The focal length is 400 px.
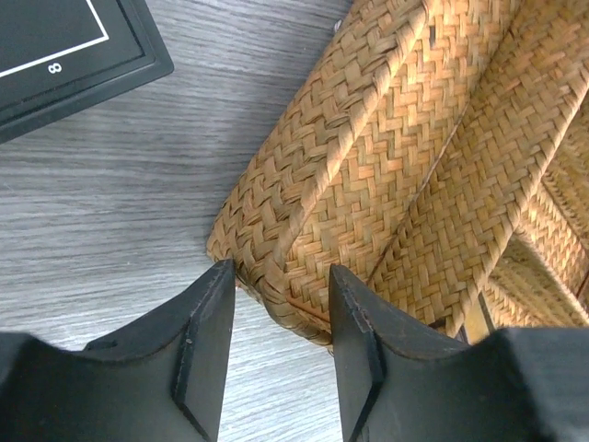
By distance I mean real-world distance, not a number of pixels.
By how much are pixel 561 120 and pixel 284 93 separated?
12.8cm

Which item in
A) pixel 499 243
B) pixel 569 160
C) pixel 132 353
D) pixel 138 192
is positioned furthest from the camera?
pixel 569 160

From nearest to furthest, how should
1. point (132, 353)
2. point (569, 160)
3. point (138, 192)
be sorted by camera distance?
point (132, 353) → point (138, 192) → point (569, 160)

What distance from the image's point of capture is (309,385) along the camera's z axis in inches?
8.68

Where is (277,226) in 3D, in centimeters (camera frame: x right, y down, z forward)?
(-0.6, 0.2, 13.8)

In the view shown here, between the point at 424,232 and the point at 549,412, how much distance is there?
0.613ft

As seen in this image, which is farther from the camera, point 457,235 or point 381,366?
point 457,235

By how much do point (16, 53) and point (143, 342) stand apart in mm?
92

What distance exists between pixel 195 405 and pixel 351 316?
0.039 m

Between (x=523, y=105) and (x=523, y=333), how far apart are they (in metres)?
0.205

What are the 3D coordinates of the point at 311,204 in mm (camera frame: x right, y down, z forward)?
(6, -5, 135)

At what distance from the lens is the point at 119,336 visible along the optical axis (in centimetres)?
7.8

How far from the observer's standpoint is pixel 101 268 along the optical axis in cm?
15.1

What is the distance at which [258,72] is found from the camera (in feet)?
0.550

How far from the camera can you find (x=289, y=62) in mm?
174

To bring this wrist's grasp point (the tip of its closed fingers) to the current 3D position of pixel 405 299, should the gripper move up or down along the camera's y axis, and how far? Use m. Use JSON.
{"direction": "down", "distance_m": 0.020}

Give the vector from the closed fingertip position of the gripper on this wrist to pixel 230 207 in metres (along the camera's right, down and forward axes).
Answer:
(-0.021, -0.024, 0.015)

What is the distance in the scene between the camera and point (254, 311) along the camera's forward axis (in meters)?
0.191

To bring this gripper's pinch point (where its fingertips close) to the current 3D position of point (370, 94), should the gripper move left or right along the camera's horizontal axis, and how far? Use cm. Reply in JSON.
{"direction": "right", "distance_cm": 3.3}

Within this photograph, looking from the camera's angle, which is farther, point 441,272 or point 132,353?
point 441,272

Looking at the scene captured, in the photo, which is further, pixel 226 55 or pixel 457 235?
pixel 457 235

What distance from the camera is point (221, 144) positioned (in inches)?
6.52

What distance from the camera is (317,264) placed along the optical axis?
0.201 metres

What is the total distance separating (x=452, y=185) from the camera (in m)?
0.212

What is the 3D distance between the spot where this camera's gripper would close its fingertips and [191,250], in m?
0.043

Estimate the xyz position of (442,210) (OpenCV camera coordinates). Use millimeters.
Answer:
(77, -6, 209)
